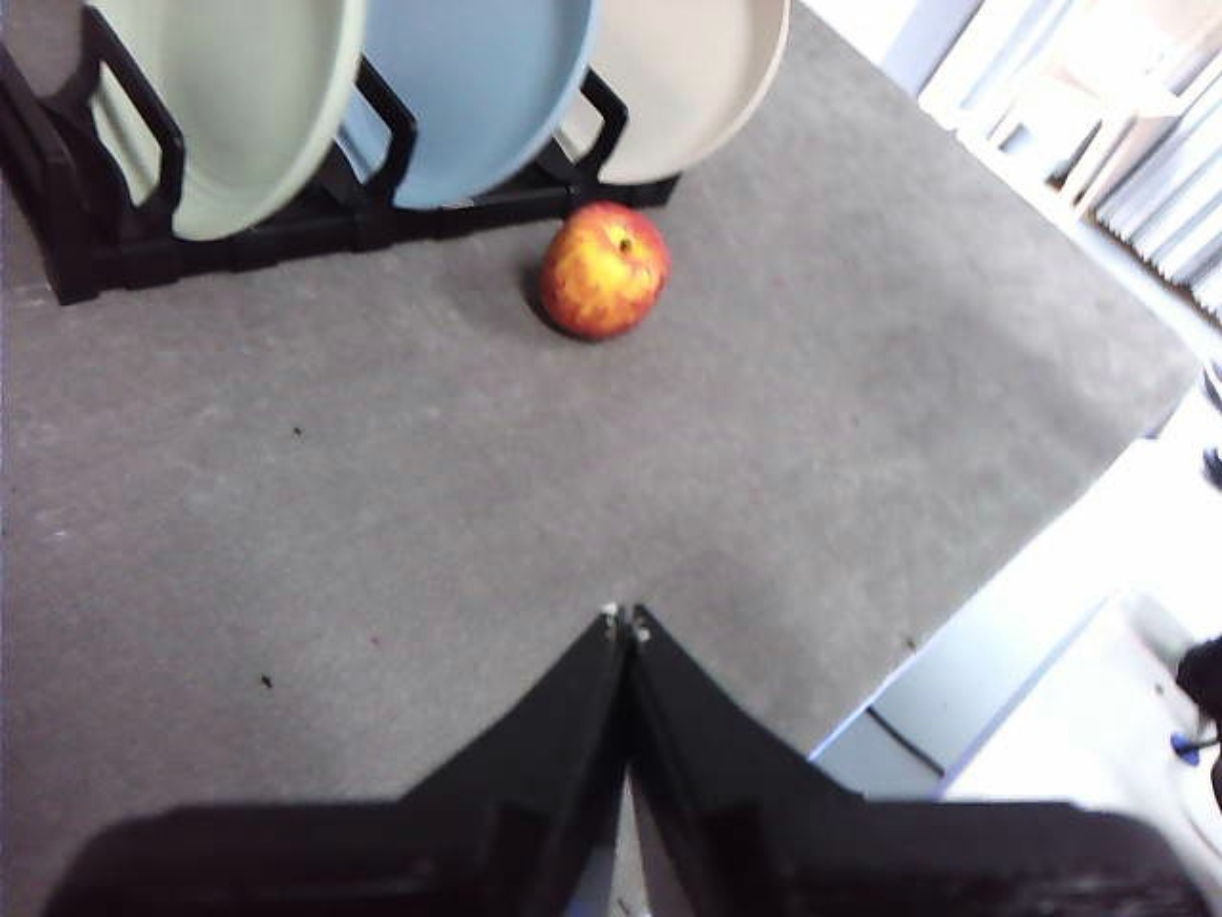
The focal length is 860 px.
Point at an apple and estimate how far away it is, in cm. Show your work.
Location: (608, 258)
Edges: (573, 334), (635, 210)
Apparent span = √((635 − 573)² + (334 − 210)²) = 139 px
True span ≈ 7.9 cm
Depth = focal length × true span ÷ apparent span = 860 × 7.9 ÷ 139 = 48.9 cm
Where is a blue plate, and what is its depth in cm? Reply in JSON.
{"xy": [485, 71], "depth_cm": 48.0}
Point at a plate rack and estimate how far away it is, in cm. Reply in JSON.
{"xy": [104, 243], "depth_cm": 39.3}
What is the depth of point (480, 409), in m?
0.449
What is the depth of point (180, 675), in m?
0.318
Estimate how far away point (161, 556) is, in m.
0.341
